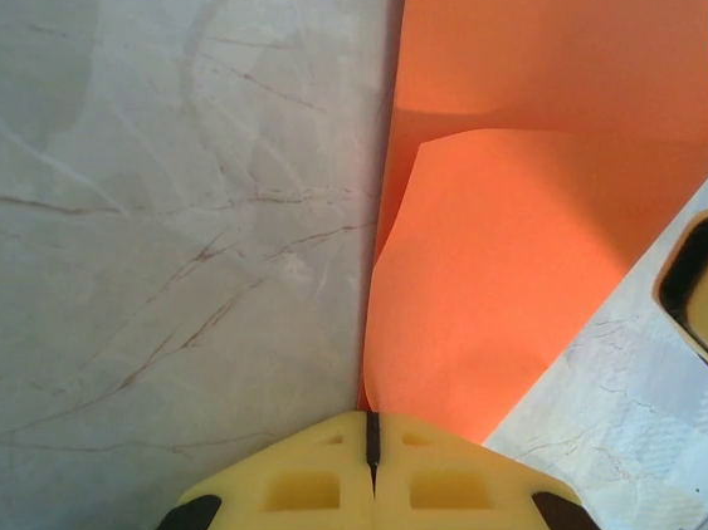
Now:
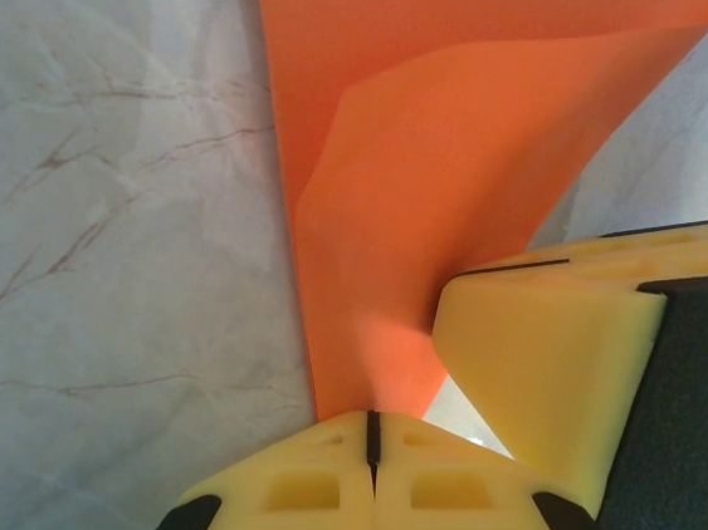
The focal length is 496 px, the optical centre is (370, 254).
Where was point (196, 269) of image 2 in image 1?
[290, 342]
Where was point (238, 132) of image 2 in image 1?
[341, 229]
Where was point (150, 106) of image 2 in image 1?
[281, 209]
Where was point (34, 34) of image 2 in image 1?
[211, 153]
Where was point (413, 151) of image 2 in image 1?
[464, 243]
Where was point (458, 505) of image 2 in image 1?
on the gripper
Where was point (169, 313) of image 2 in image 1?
[263, 380]
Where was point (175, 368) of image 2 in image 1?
[258, 427]
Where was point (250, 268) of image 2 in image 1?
[330, 340]
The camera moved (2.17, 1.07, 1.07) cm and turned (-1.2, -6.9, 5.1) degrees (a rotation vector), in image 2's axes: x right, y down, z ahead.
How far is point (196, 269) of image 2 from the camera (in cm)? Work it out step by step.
In image 1: (290, 342)
Lens distortion: small
Corrected for the turn = (290, 342) rotated by (1.2, 6.9, -5.1) degrees = (358, 334)
Parallax in x = 358 - 196 = 162 px
Pixels from centre = 358 - 370 = -12 px
Depth = (focal length * move right - pixels from centre * move ahead) / parallax = (496 * 2.17 - (-12) * 1.07) / 162 = (1076.32 - (-12.84)) / 162 = 1089.16 / 162 = 6.7 cm
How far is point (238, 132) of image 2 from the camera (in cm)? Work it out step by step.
In image 1: (341, 229)
Lens distortion: small
Corrected for the turn = (341, 229) rotated by (1.2, 6.9, -5.1) degrees = (398, 219)
Parallax in x = 398 - 238 = 160 px
Pixels from centre = 398 - 370 = 28 px
Depth = (focal length * move right - pixels from centre * move ahead) / parallax = (496 * 2.17 - 28 * 1.07) / 160 = (1076.32 - 29.96) / 160 = 1046.36 / 160 = 6.5 cm
